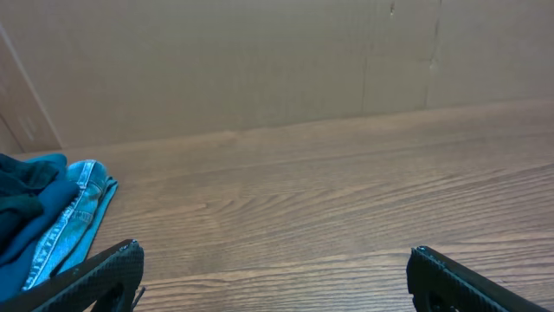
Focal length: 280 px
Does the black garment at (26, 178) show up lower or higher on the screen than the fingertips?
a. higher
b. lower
a
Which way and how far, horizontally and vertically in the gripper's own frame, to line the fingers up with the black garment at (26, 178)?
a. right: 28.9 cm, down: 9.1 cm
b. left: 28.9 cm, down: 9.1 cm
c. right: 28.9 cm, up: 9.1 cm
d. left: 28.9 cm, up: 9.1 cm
b
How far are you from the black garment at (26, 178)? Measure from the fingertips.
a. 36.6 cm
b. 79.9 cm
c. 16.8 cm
a
